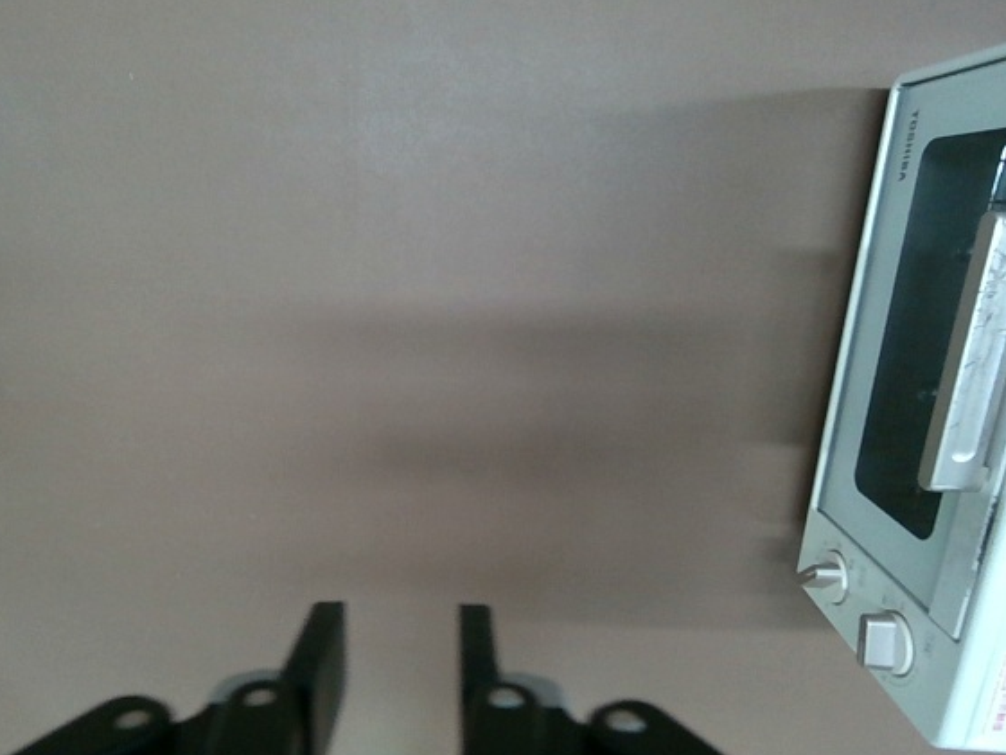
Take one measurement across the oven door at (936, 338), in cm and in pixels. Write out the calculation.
True size ≈ 28.9 cm
Endpoints: (894, 577), (986, 67)
Size in pixels = √((986 − 894)² + (577 − 67)²) = 518 px
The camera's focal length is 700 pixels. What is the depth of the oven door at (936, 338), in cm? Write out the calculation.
Depth = focal length × true size ÷ size in pixels = 700 × 28.9 ÷ 518 = 39.1 cm
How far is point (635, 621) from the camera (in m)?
0.585
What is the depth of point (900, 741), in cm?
61.0
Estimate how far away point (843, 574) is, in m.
0.466
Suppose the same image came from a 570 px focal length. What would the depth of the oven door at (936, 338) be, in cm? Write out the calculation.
Depth = focal length × true size ÷ size in pixels = 570 × 28.9 ÷ 518 = 31.8 cm
